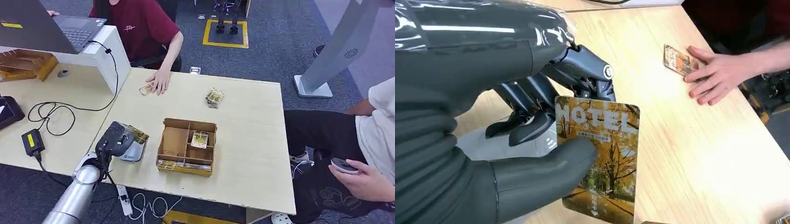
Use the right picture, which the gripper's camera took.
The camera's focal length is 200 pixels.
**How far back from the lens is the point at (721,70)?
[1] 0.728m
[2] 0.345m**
[2] 0.345m

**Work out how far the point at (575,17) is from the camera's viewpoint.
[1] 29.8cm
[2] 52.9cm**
[1] 29.8cm

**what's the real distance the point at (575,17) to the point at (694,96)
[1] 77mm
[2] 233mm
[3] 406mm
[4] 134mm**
[2] 233mm

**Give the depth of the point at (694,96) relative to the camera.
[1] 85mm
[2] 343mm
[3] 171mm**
[2] 343mm

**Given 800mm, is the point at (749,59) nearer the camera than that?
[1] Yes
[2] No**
[1] Yes

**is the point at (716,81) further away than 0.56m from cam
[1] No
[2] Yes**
[1] No

